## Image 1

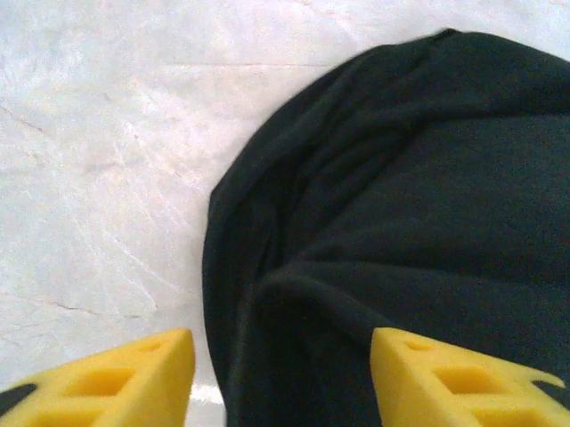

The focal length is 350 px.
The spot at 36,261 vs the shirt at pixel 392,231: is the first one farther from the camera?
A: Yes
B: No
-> A: Yes
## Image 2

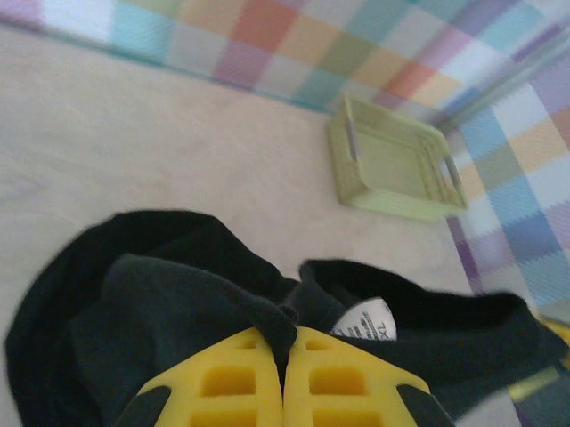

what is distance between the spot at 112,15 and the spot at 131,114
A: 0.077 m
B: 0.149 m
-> B: 0.149 m
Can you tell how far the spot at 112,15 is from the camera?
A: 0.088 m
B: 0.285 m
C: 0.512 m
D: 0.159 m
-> C: 0.512 m
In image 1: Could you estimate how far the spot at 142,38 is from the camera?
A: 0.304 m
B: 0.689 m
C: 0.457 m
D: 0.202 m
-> D: 0.202 m
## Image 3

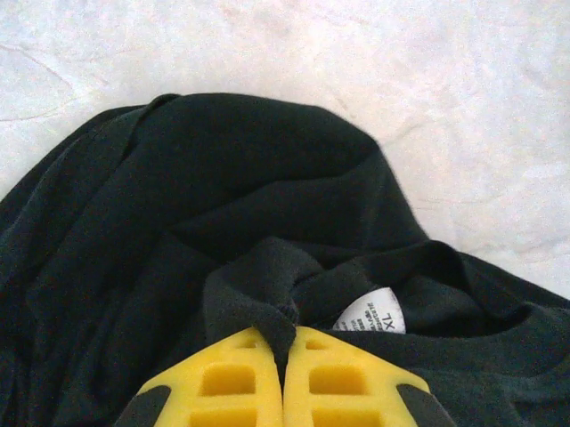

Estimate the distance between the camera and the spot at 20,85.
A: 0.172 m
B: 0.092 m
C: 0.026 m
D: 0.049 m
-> A: 0.172 m
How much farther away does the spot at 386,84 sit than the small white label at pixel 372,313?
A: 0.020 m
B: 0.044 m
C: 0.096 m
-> C: 0.096 m
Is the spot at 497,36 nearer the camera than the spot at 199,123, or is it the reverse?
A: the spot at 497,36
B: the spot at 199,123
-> B: the spot at 199,123
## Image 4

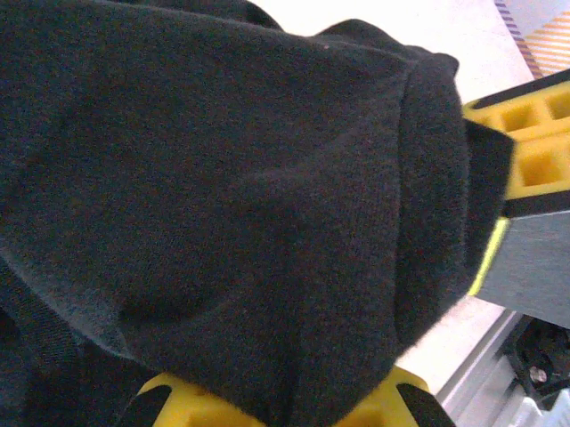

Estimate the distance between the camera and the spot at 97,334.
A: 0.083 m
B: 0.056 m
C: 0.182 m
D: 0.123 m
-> A: 0.083 m
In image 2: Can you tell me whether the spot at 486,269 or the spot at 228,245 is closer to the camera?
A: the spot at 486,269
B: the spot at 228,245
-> B: the spot at 228,245
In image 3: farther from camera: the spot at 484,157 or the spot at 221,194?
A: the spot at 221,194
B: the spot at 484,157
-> B: the spot at 484,157
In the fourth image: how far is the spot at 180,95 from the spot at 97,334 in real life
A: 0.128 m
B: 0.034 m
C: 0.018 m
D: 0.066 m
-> D: 0.066 m
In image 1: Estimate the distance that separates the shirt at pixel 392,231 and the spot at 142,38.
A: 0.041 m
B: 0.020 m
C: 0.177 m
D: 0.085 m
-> C: 0.177 m
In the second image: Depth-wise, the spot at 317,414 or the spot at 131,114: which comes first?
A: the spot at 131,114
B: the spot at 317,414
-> B: the spot at 317,414
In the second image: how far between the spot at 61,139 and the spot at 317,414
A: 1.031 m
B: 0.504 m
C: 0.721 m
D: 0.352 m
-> B: 0.504 m
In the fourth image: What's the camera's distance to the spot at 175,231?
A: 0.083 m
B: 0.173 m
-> A: 0.083 m
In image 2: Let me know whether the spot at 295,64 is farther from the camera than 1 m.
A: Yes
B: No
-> B: No
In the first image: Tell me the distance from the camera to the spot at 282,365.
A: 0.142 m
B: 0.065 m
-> A: 0.142 m
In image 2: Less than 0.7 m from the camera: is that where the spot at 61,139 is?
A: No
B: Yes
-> B: Yes
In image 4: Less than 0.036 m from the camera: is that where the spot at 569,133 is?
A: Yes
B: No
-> B: No
